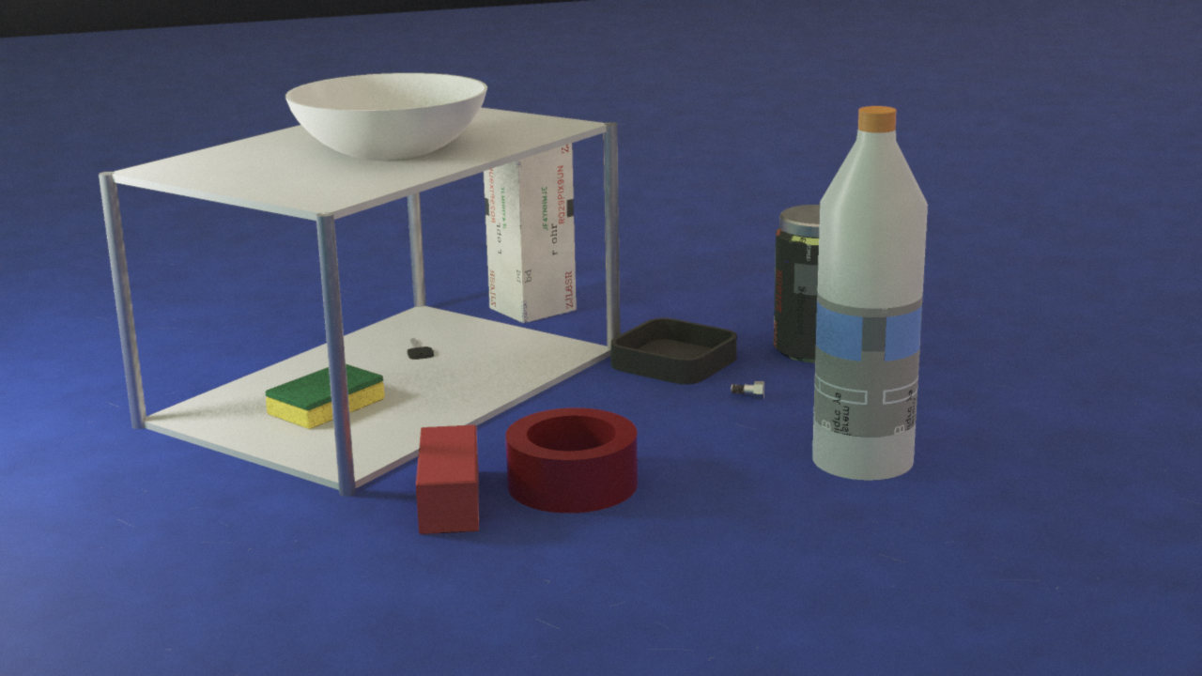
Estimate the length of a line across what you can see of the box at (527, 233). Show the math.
Real size ≈ 9.7 cm
Edge pixels: (486, 235), (573, 231)
Size in the image = √((573 − 486)² + (235 − 231)²) = 87 px
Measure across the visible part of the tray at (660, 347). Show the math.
Real size ≈ 12.6 cm
Edge pixels: (613, 338), (732, 362)
Size in the image = √((732 − 613)² + (362 − 338)²) = 121 px
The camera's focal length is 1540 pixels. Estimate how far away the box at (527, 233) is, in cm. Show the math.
Distance from the camera = focal length × real size ÷ size in the image = 1540 × 9.7 ÷ 87 = 171.7 cm
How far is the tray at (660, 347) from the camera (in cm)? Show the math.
Distance from the camera = focal length × real size ÷ size in the image = 1540 × 12.6 ÷ 121 = 160.4 cm
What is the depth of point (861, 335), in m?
1.275
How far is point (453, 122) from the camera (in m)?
1.383
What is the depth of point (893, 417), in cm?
130.2
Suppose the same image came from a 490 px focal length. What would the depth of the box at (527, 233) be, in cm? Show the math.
Distance from the camera = focal length × real size ÷ size in the image = 490 × 9.7 ÷ 87 = 54.6 cm
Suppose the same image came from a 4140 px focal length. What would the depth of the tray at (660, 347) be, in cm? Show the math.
Distance from the camera = focal length × real size ÷ size in the image = 4140 × 12.6 ÷ 121 = 431.1 cm
